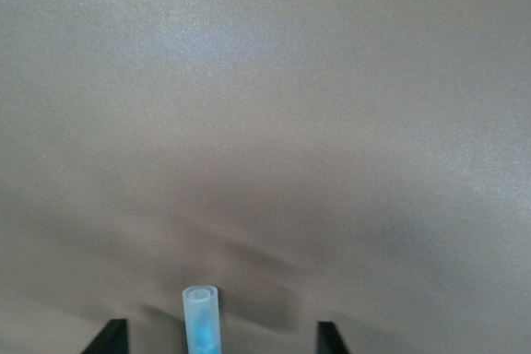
Vertical offset of the blue marker at (203, 326) w.r.t. gripper axis, tool frame. Use a full sentence.
The TCP, moving up or down in the tool frame to center on the blue marker at (203, 326), needs to go 5 mm up.
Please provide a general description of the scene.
The photo shows a mostly empty, smooth, greyish-brown surface with soft shadows and a faint sheen. At the bottom edge, a translucent light blue cylindrical object is visible between two dark gripper tips.
lateral delta fingertips to the blue marker at (203, 326)
Use a full sentence.
The lateral shift required before the jaws line up with the blue marker at (203, 326) is 10 mm to the left.
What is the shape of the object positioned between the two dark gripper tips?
Cylindrical, with a round end.
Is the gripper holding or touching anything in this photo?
The gripper does not appear to be touching anything, as there are visible gaps between its dark tips and the light blue object between them.
